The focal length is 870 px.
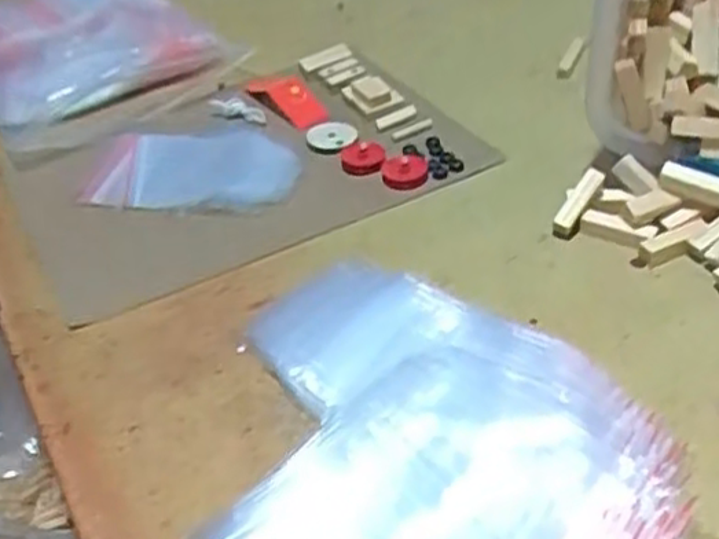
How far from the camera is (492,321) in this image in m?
0.436

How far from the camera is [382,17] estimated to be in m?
0.808

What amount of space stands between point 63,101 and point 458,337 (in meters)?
0.383

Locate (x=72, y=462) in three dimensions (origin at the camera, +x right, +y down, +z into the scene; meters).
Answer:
(-0.131, 0.088, 0.395)

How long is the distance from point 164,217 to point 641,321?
300 mm

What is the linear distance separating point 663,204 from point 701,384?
11.6 centimetres

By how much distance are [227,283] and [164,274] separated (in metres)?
0.138

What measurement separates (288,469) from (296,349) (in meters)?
0.070

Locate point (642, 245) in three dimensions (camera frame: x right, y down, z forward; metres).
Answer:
(0.151, -0.013, 0.470)

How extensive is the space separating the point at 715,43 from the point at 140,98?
0.438 meters

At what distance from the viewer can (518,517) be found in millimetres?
332

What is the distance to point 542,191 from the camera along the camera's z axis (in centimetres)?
51.7

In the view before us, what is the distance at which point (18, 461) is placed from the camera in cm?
100.2

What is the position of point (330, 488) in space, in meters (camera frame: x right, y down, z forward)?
(-0.012, 0.092, 0.366)

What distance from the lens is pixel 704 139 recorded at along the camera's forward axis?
0.482 metres

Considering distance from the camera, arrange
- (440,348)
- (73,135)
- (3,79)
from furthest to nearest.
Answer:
(3,79), (73,135), (440,348)

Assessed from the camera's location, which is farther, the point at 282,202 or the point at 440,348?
the point at 282,202

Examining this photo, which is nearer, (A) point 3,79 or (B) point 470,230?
(B) point 470,230

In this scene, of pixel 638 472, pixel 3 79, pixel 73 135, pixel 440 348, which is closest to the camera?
pixel 638 472

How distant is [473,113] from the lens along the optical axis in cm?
77.0

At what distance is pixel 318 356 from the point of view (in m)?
0.425

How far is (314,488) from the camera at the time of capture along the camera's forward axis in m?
0.369

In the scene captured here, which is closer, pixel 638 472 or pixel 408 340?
pixel 638 472
